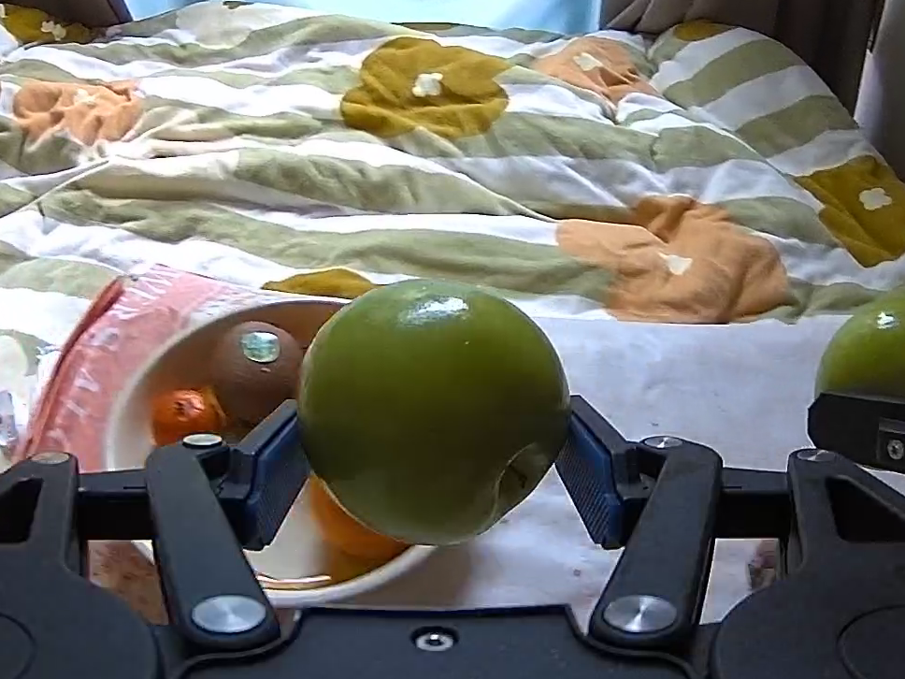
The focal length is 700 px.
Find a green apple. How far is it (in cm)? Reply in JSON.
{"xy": [432, 394], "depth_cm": 11.6}
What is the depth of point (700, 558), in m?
0.072
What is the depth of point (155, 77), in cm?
112.6
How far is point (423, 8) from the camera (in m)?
1.542
